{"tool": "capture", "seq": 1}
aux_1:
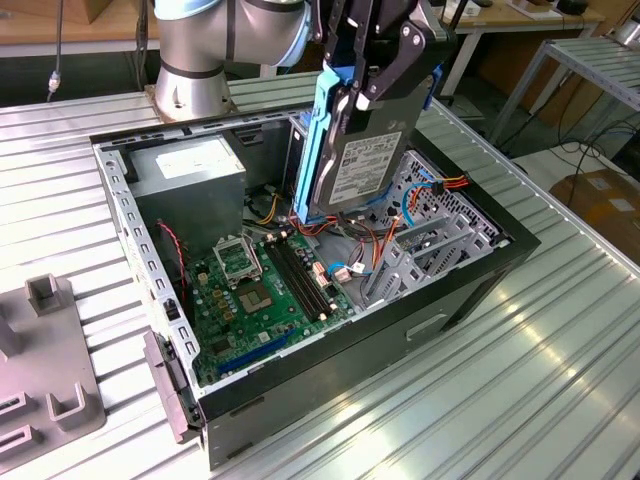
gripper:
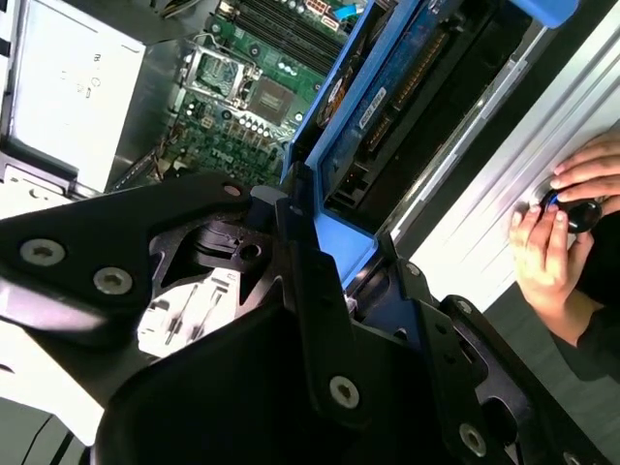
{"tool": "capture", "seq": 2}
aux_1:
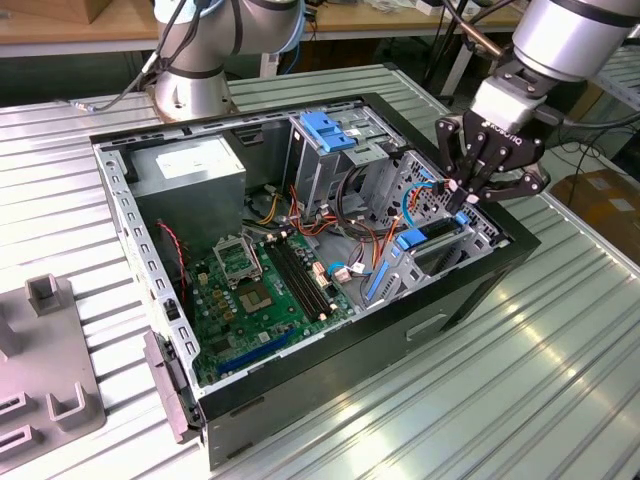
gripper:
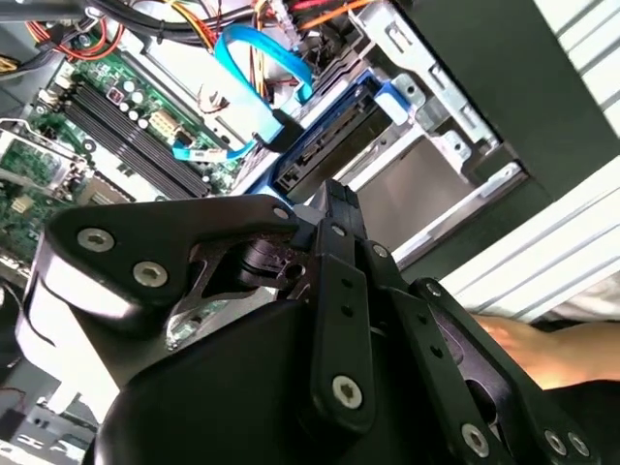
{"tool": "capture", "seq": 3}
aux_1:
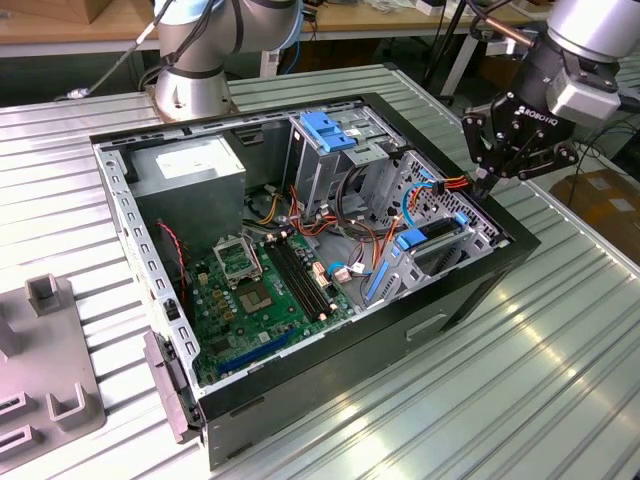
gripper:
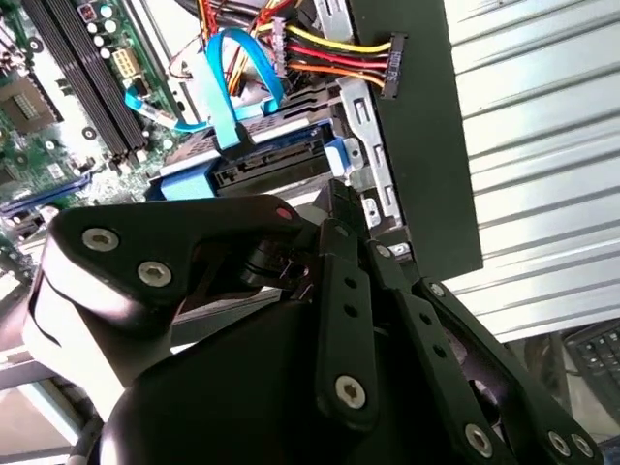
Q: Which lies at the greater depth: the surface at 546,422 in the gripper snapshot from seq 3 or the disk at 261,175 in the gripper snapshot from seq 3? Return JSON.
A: {"value": "disk at 261,175 in the gripper snapshot from seq 3"}
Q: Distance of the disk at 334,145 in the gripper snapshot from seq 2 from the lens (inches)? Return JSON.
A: {"value_in": 7.3}
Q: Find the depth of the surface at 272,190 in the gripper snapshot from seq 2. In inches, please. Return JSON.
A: {"value_in": 7.7}
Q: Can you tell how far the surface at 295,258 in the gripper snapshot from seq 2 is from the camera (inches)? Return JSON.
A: {"value_in": 4.6}
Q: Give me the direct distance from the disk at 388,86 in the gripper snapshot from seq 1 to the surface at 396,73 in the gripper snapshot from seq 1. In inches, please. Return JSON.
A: {"value_in": 0.2}
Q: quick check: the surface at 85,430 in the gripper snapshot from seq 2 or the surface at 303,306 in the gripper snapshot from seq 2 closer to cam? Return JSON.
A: {"value": "surface at 303,306 in the gripper snapshot from seq 2"}
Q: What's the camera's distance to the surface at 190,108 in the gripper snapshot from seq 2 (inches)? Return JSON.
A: {"value_in": 12.6}
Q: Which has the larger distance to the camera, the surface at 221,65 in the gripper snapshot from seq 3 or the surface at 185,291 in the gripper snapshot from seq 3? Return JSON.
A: {"value": "surface at 221,65 in the gripper snapshot from seq 3"}
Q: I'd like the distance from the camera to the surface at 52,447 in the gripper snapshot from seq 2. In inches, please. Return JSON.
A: {"value_in": 12.9}
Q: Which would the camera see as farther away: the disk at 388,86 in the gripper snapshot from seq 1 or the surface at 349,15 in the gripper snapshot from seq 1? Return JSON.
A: {"value": "surface at 349,15 in the gripper snapshot from seq 1"}
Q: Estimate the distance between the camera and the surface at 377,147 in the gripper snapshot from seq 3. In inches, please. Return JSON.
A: {"value_in": 7.2}
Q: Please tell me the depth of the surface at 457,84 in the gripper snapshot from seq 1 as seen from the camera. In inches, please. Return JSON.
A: {"value_in": 4.6}
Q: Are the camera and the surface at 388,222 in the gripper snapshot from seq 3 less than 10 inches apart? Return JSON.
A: {"value": true}
